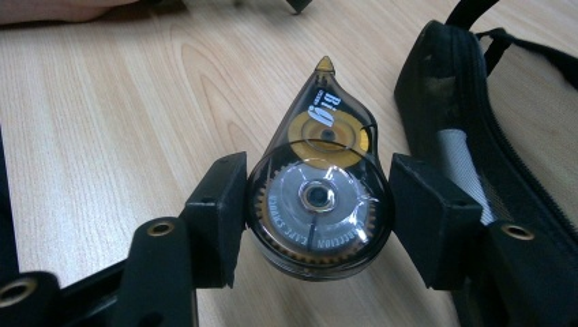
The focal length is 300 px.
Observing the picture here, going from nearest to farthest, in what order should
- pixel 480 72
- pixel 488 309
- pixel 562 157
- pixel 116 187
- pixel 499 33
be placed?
pixel 488 309 → pixel 480 72 → pixel 116 187 → pixel 499 33 → pixel 562 157

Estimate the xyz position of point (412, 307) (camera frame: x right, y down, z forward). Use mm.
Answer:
(63, 73, 150)

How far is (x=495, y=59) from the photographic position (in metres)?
0.201

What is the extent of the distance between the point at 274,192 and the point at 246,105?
0.132 metres

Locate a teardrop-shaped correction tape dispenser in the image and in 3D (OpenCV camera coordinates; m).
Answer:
[321, 198], at (0.010, 0.011, 0.089)

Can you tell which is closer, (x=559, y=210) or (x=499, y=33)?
(x=559, y=210)

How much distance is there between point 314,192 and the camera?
0.090 m

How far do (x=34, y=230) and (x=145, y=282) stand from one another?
0.142m

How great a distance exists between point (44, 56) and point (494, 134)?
0.286 meters

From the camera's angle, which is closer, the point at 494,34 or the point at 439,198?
the point at 439,198

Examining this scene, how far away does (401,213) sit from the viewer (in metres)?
0.091

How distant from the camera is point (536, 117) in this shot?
0.240m

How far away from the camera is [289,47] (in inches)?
9.92

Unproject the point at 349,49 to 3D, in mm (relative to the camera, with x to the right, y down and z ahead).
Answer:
(54, -99, 259)

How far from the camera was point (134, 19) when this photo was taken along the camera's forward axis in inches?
9.79

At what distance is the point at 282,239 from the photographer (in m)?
0.086

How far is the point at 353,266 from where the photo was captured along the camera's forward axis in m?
0.084

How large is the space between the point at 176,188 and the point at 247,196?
93 mm
